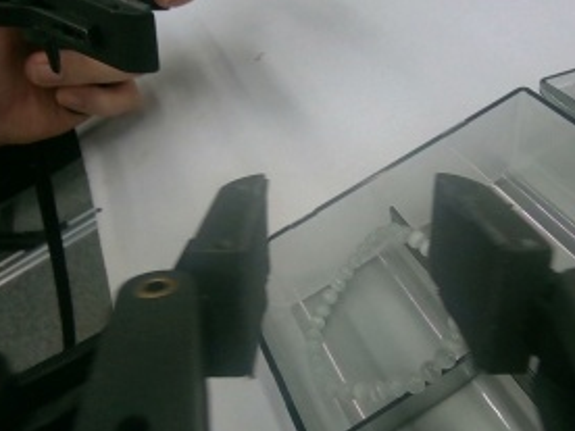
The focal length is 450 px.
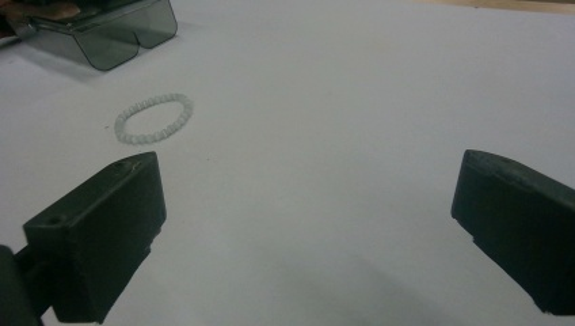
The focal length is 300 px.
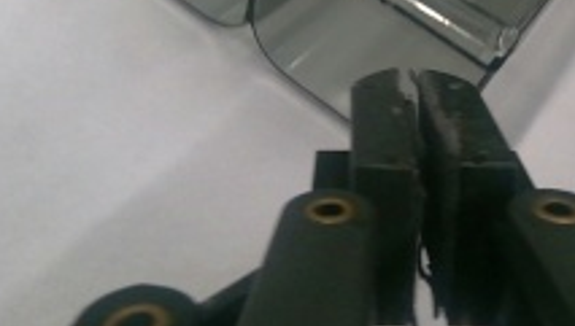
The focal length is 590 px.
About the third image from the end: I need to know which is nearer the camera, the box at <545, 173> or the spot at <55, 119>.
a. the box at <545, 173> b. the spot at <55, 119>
a
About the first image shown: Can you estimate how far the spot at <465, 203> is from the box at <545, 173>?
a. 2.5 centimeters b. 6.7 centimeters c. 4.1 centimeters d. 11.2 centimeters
d
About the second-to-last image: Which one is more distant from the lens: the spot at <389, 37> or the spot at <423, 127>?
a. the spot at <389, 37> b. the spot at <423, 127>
a
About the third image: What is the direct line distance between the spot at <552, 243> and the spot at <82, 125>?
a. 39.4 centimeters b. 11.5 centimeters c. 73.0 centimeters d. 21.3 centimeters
b
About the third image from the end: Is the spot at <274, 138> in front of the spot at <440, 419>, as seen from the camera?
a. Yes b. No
b
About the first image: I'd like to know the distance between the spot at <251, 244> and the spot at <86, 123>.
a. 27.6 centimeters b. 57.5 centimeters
a
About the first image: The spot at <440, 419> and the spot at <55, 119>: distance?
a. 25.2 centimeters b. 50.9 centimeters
a
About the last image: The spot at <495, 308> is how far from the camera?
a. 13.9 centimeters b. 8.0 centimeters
b
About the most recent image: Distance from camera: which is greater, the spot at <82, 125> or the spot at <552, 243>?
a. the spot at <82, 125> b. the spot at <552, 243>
a
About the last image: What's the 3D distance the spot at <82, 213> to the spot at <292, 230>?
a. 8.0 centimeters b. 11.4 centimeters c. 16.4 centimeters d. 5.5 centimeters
a
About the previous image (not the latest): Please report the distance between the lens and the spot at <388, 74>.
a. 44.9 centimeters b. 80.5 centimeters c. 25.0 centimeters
c
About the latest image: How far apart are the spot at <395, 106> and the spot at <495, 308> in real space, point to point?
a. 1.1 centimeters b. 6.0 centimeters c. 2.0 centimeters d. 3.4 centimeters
d
